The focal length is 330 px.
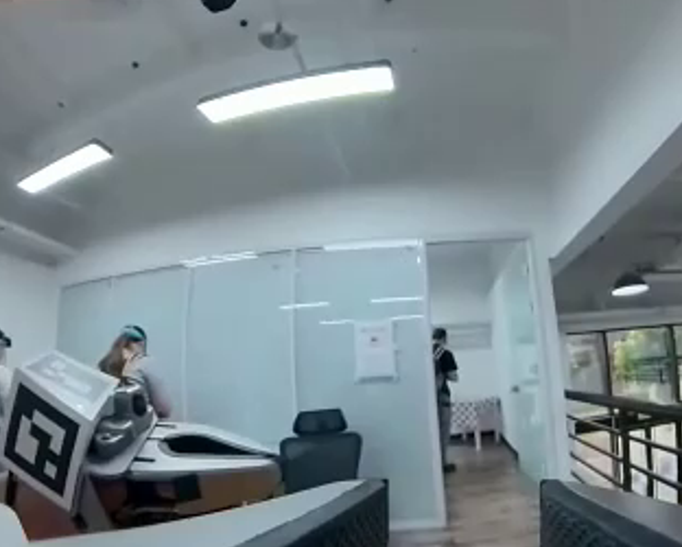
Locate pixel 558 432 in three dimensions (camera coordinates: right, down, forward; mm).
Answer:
(1591, 1229, 1964)

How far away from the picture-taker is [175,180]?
12.208 ft

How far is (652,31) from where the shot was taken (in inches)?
34.81

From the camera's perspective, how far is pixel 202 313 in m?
3.174

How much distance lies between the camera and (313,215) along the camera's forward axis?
3.080 m

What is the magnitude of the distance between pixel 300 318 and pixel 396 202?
4.164ft

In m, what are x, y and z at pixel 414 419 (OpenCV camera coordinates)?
(0.512, 1.123, 2.382)

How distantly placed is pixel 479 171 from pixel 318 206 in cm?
146.8

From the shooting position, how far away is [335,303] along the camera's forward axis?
110.71 inches

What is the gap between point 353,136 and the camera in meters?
3.158

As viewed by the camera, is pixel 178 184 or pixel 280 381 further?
pixel 178 184

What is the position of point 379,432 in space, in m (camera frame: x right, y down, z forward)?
(0.240, 1.229, 2.437)

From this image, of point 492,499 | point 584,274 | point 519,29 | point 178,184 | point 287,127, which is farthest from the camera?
point 584,274

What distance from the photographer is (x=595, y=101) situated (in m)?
1.500

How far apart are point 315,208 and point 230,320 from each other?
1.222m

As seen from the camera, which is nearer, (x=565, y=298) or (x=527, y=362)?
(x=527, y=362)

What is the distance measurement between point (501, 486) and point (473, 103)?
3.666 metres

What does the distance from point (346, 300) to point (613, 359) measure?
527.0 cm

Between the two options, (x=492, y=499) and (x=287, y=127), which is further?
(x=287, y=127)

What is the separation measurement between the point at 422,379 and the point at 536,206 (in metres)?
1.775

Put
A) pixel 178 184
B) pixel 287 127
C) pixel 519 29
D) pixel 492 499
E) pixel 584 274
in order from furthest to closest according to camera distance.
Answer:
pixel 584 274
pixel 178 184
pixel 287 127
pixel 492 499
pixel 519 29

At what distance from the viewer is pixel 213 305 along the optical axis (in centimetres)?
316.2

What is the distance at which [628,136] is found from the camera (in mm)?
1192
